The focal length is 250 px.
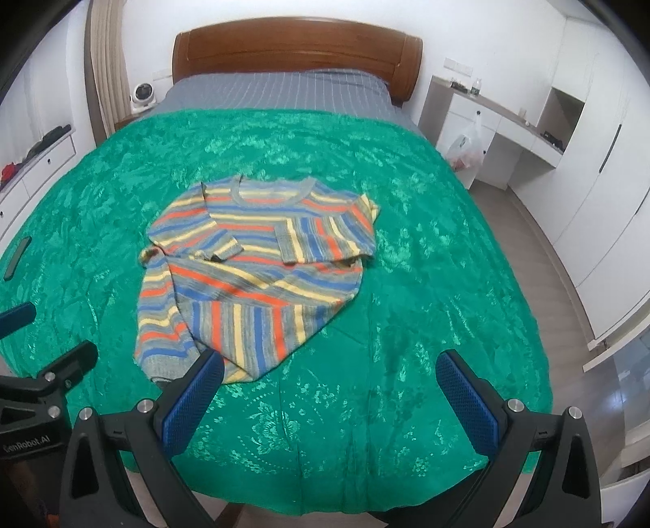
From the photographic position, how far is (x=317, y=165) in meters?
0.571

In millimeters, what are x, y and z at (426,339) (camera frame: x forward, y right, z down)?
(324, 138, 85)

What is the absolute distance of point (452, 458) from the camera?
0.222m

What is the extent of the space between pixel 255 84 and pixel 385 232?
1342 millimetres

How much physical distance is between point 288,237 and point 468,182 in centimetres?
167.1

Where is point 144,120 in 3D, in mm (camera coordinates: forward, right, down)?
(832, -940, -815)

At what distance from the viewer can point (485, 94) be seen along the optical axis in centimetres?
131.2

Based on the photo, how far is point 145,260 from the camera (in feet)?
1.035

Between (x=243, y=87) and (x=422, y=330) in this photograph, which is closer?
(x=422, y=330)

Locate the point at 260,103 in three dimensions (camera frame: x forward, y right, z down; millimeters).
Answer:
(967, -323, -843)

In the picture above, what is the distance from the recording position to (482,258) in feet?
1.466

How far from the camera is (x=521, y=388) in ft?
0.899

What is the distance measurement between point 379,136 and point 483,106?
1.039 m

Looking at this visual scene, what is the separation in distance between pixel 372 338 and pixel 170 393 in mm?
269

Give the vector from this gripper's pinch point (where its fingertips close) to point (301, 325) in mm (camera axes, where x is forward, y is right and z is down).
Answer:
(163, -32, 19)

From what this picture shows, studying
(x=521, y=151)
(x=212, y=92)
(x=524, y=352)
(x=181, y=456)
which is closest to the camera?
(x=181, y=456)

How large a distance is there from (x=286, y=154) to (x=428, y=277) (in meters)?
0.470

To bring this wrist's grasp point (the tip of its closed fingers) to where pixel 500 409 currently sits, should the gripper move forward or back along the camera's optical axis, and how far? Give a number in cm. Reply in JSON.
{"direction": "back", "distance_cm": 6.6}

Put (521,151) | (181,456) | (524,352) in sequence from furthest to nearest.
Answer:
(521,151) > (524,352) > (181,456)

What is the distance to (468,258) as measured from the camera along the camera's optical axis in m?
0.437

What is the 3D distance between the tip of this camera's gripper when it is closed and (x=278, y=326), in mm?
171

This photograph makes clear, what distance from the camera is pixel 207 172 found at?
50.7cm

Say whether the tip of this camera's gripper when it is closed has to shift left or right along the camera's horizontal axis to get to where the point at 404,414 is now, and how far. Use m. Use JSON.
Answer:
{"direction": "right", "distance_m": 0.090}

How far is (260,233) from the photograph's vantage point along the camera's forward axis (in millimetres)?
400

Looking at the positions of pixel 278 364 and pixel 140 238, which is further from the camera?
pixel 140 238

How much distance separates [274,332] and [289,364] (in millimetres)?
41

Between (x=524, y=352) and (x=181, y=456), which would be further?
(x=524, y=352)
